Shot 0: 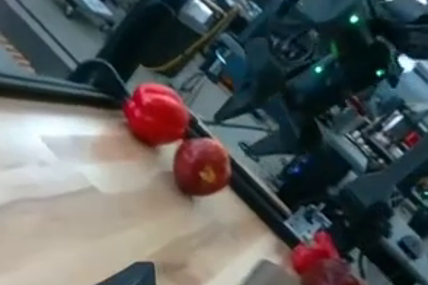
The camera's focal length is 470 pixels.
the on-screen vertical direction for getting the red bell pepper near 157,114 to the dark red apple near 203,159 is down
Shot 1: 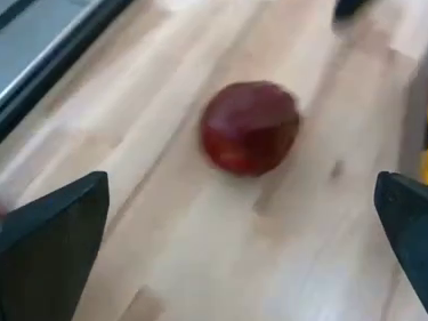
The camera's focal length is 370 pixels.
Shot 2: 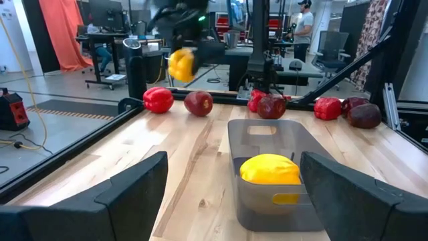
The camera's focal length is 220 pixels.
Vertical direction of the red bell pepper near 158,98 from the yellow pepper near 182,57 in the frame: down
